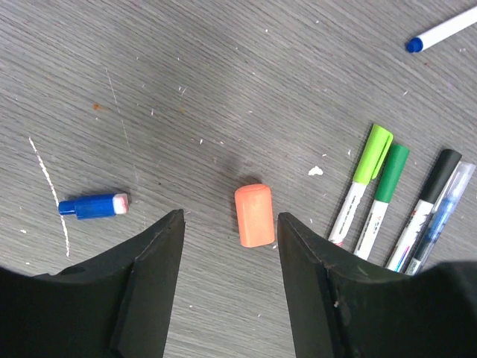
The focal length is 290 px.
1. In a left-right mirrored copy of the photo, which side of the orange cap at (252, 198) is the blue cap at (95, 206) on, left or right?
right
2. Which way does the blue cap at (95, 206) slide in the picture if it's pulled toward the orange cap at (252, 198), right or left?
right
